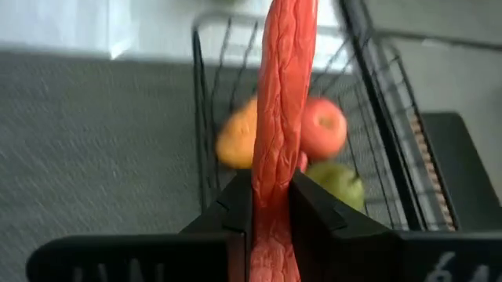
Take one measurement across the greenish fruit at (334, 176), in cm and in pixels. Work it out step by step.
Real size ≈ 6.3 cm
Edges: (315, 162), (364, 197)
Apparent size = √((364 - 315)² + (197 - 162)²) = 60 px
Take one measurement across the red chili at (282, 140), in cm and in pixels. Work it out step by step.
Real size ≈ 1.6 cm
Edges: (255, 139), (300, 142)
Apparent size = √((300 - 255)² + (142 - 139)²) = 45 px
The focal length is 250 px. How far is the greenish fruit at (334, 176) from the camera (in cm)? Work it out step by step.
Depth = focal length · real size / apparent size = 250 · 6.3 / 60 = 26.2 cm
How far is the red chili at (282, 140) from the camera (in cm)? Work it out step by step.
Depth = focal length · real size / apparent size = 250 · 1.6 / 45 = 8.9 cm
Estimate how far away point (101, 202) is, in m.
0.257
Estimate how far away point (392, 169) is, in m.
0.379
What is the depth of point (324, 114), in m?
0.294
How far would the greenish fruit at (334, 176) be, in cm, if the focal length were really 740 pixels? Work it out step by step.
Depth = focal length · real size / apparent size = 740 · 6.3 / 60 = 77.7 cm
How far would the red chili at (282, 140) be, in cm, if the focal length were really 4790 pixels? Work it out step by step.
Depth = focal length · real size / apparent size = 4790 · 1.6 / 45 = 170.3 cm
